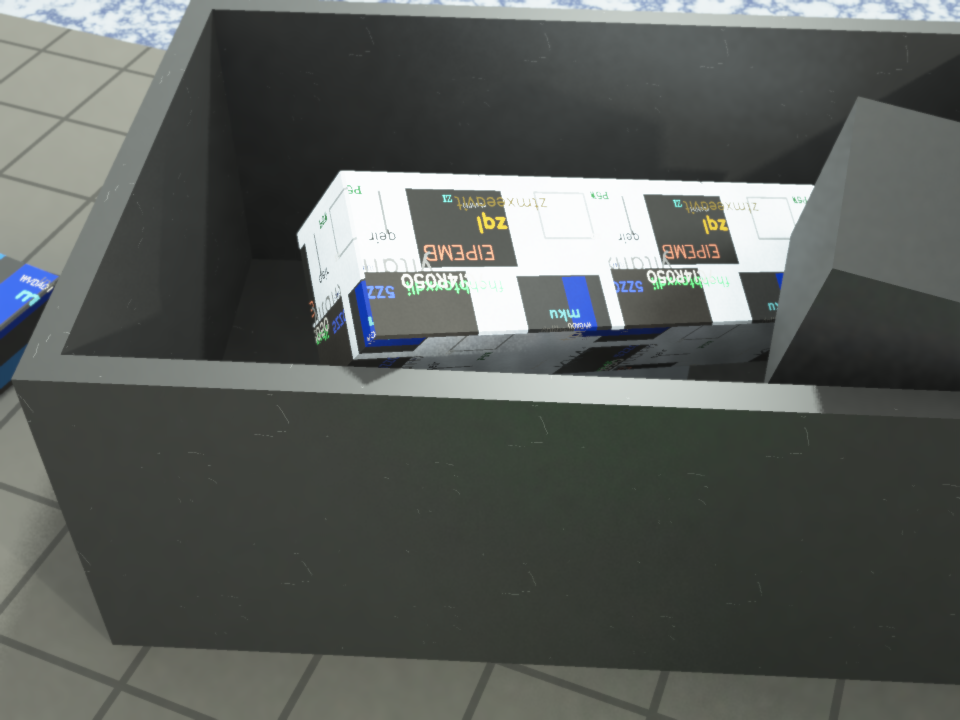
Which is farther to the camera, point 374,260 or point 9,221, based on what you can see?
point 9,221

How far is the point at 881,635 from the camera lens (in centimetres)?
34.8

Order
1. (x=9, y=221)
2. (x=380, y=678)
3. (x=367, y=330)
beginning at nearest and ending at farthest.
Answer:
(x=367, y=330)
(x=380, y=678)
(x=9, y=221)

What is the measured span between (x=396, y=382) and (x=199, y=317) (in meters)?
0.159

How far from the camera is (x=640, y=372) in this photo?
42.1 cm

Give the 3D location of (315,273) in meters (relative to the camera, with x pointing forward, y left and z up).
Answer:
(0.322, 0.045, 0.024)

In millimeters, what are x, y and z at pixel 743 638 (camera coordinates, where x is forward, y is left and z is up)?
(352, -80, -84)

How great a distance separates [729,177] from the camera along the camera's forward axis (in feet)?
1.525

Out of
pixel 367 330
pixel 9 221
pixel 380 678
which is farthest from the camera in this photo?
pixel 9 221

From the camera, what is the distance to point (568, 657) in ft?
1.195

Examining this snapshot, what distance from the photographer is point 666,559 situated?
327 millimetres

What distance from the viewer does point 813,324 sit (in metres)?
0.303

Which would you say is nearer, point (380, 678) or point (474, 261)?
point (474, 261)

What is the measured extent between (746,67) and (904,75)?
5.8cm

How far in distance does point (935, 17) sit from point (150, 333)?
8.069 feet

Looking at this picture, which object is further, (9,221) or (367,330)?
(9,221)

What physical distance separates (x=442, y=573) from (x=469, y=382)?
74 millimetres

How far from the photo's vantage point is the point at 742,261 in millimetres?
353

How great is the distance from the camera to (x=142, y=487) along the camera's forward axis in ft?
1.034

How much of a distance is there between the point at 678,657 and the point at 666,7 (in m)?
2.307

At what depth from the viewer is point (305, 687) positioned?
1.186 feet

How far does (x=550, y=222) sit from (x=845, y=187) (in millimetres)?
79

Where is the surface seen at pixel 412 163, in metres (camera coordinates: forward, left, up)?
(0.467, 0.027, 0.079)
